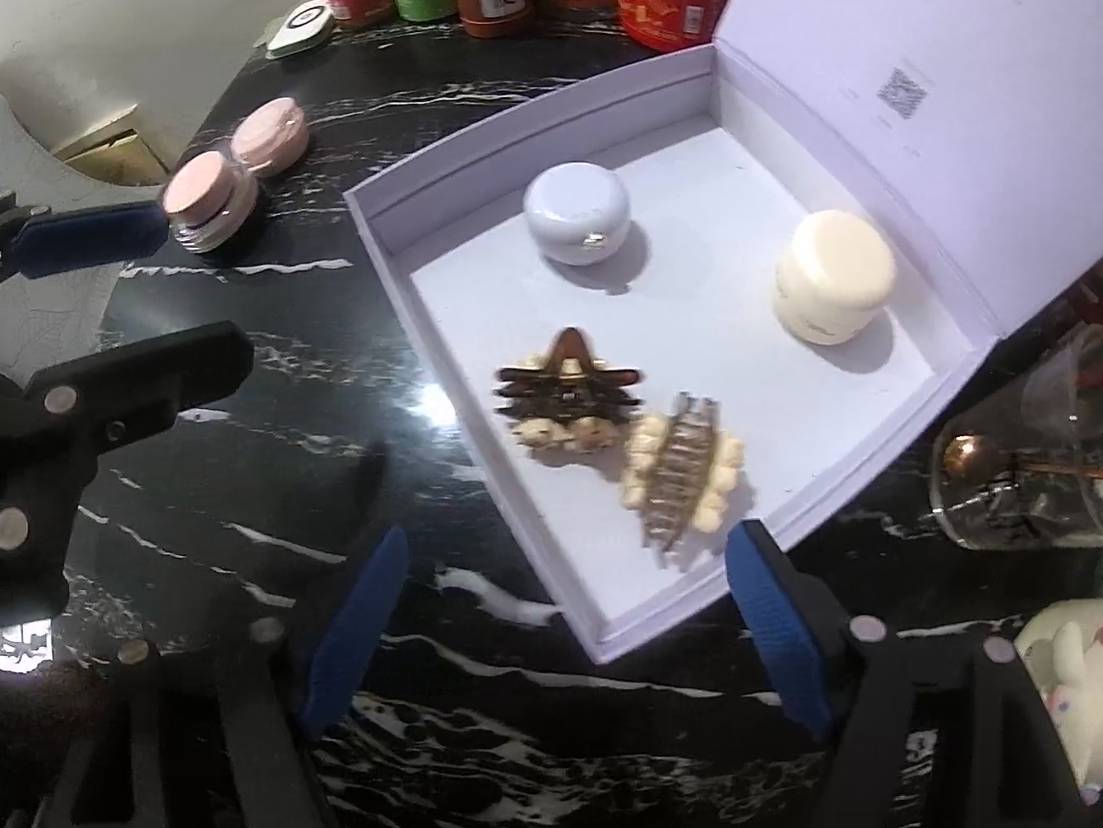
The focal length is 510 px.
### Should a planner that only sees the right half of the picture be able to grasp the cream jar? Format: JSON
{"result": "yes"}

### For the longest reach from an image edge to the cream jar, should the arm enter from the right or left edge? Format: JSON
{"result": "left"}

